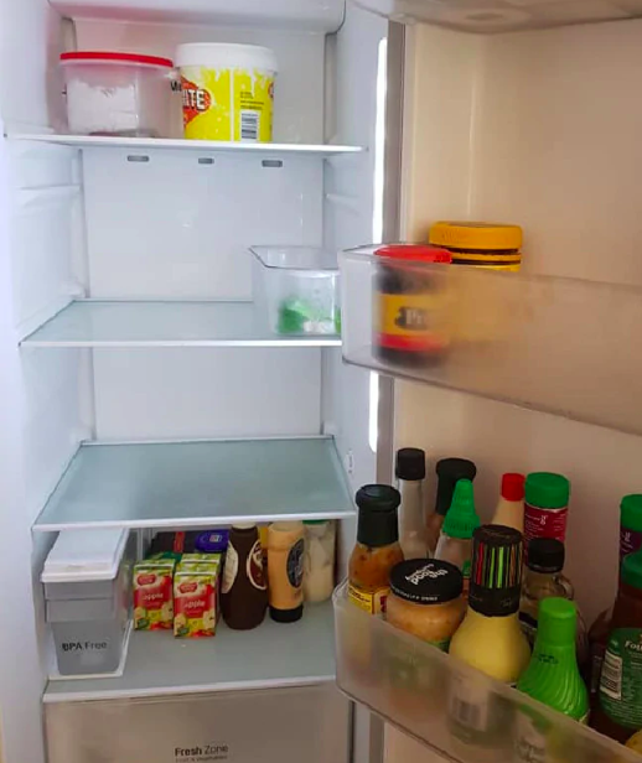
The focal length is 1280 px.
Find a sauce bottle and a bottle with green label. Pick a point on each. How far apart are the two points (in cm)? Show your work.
Sauce bottle: at (488, 637), depth ≈ 116.8 cm
Bottle with green label: at (557, 662), depth ≈ 112.9 cm
Difference across the image ≈ 5.7 cm
Depth difference = 116.8 - 112.9 = 3.9 cm
Distance = sqrt(difference across the image^2 + depth difference^2) = sqrt(5.7^2 + 3.9^2) = 6.9 cm
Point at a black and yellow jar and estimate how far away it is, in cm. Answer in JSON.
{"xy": [410, 305], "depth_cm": 116.9}
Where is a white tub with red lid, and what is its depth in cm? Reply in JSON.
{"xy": [118, 93], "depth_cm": 158.4}
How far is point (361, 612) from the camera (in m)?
1.256
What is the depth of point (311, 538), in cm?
189.8
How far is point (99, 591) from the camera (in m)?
1.668
